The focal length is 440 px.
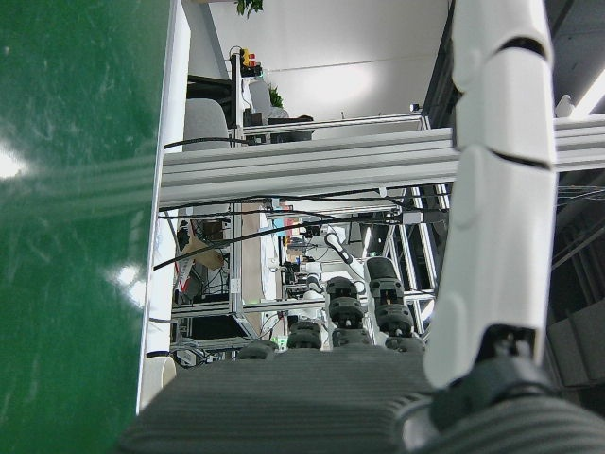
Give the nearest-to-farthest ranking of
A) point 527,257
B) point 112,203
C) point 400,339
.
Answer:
point 527,257 → point 400,339 → point 112,203

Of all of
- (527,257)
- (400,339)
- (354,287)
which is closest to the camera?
(527,257)

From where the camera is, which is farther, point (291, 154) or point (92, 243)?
point (291, 154)

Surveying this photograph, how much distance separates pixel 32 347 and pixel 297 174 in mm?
363

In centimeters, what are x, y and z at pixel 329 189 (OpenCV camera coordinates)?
(3.0, -4.8, 51.8)

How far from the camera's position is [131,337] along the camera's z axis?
0.963 ft

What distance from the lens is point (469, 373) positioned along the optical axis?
2.60 inches

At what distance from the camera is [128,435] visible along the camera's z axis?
69mm

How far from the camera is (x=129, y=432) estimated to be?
7.0 cm

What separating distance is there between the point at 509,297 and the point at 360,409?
0.099 feet

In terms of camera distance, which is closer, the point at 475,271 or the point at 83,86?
the point at 475,271

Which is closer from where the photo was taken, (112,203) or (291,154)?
(112,203)

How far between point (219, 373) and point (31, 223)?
15.0 cm

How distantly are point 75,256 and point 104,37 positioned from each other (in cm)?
14.7

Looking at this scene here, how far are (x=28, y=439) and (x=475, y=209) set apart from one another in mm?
201

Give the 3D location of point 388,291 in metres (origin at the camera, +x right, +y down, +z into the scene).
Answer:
(0.049, 0.035, 0.250)

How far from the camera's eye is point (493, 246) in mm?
65

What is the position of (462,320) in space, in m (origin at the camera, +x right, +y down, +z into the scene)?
(0.024, 0.014, 0.067)

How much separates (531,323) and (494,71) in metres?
0.04

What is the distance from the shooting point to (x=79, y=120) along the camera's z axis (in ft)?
0.79

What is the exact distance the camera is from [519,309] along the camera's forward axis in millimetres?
65

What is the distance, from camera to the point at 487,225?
6.7 cm

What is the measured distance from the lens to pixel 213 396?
79 mm
